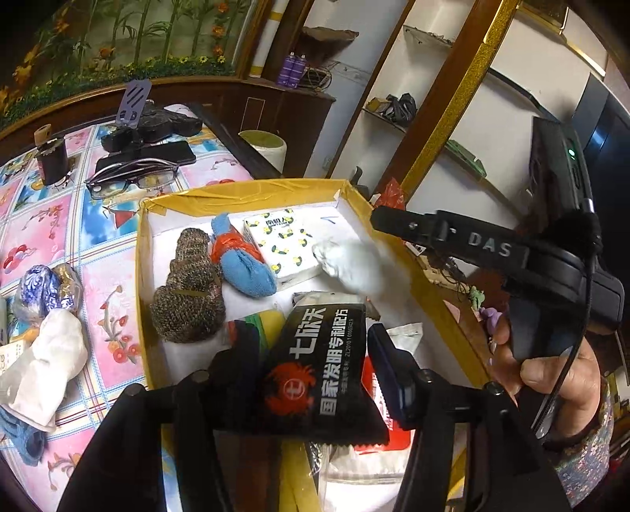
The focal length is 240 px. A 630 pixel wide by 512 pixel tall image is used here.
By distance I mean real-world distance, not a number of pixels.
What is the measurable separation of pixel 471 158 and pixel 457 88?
34.0 cm

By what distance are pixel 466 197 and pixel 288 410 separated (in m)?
1.204

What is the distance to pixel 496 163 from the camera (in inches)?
31.23

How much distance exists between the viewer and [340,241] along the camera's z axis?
0.906 feet

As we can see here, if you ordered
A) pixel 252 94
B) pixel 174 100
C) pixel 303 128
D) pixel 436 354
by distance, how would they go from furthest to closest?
pixel 303 128 > pixel 252 94 > pixel 174 100 > pixel 436 354

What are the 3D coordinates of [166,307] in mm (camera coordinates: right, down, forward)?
(-91, 26, 129)

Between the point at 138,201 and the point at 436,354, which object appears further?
the point at 138,201

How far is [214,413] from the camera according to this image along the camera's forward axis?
66 millimetres

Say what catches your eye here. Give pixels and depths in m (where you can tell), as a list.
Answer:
- black packet [319,366]: 0.100 m
- bench [102,284]

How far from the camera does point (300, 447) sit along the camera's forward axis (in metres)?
0.108

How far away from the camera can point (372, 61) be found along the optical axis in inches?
40.75

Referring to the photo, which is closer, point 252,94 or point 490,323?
point 490,323

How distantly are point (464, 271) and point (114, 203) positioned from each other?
1.333m

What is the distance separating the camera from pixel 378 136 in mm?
1168

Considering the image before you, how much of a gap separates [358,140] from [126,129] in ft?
3.729

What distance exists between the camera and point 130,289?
0.550 feet

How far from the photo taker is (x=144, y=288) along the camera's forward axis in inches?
5.67

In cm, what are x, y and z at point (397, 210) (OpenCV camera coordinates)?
(5.8, -3.8, 15.9)
